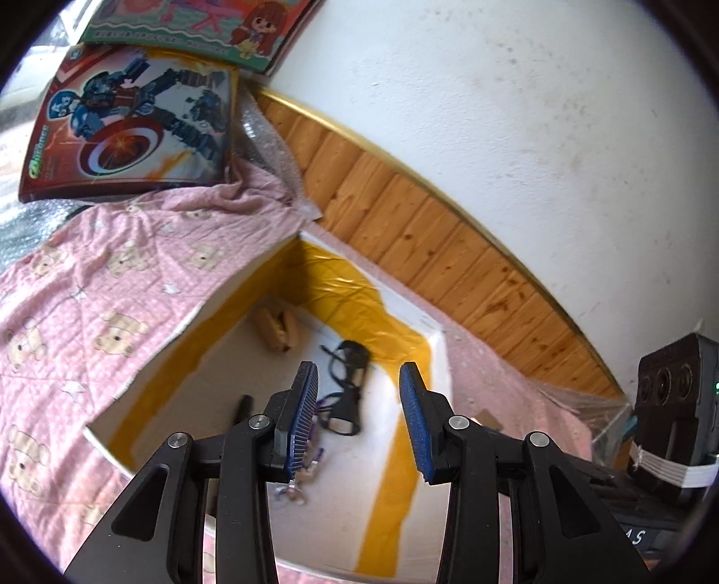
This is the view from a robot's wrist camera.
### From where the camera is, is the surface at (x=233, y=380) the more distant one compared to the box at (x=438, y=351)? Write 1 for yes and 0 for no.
0

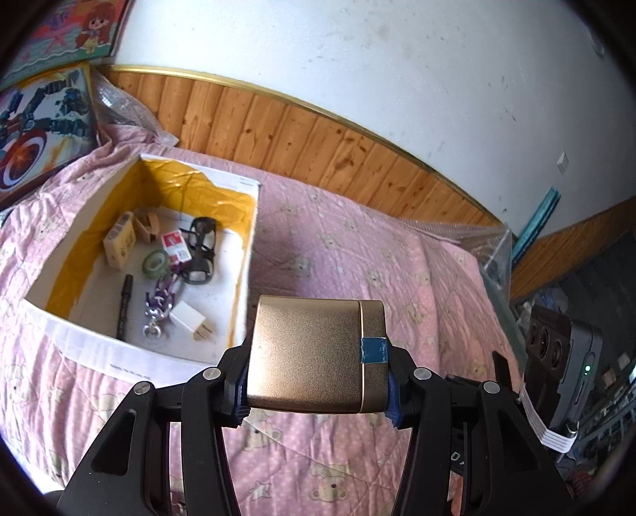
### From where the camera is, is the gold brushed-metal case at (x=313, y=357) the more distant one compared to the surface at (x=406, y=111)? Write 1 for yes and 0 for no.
0

